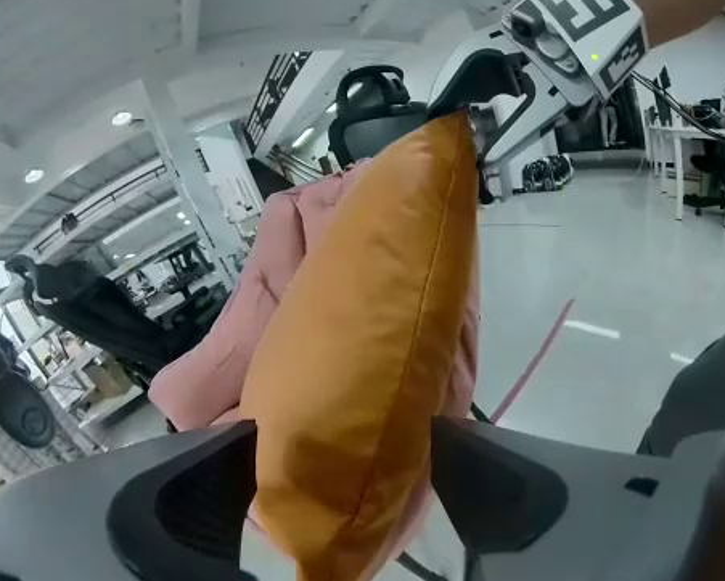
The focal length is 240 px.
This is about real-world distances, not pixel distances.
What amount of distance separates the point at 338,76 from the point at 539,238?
4177 mm

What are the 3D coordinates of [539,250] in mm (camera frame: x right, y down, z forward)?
(1345, -314, 1632)

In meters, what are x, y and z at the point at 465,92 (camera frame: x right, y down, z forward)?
(0.105, -0.198, 0.197)

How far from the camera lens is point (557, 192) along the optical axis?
279.9 centimetres

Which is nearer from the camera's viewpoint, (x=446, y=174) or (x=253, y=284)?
(x=446, y=174)

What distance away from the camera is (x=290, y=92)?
156.44 inches

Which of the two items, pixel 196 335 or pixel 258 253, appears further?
pixel 196 335

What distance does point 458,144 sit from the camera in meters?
0.19

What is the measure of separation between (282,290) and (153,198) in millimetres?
1884

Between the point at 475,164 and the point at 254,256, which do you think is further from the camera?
the point at 254,256

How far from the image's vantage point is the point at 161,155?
1.31m

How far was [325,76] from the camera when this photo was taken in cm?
330.4

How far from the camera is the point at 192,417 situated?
0.43 meters

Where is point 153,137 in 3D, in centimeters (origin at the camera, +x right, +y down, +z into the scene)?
(-149.0, -113.5, 124.8)

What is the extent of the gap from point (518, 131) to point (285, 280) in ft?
2.08

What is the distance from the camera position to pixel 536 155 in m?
2.96

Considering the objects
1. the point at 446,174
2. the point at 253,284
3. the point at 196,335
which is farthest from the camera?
the point at 196,335

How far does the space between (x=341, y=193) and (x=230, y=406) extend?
0.60 metres

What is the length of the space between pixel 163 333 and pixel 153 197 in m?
1.33

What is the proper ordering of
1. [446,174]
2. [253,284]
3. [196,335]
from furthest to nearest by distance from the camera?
[196,335]
[253,284]
[446,174]

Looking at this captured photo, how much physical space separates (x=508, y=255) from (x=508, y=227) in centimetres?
68.8

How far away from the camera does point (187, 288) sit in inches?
47.38

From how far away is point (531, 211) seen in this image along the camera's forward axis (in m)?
2.43
